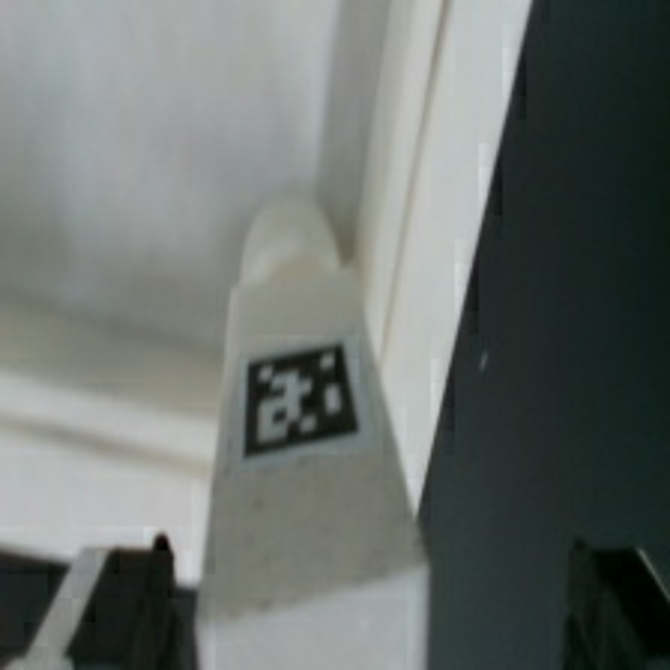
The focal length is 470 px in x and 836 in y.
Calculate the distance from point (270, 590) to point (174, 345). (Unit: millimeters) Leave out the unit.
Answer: 103
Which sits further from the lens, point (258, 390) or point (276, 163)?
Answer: point (276, 163)
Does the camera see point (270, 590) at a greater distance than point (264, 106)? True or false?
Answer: False.
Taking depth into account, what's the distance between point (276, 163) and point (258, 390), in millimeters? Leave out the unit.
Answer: 67
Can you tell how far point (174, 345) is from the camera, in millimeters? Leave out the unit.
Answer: 157
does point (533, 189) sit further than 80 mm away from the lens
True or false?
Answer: True.
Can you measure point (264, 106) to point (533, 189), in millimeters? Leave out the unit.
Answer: 95
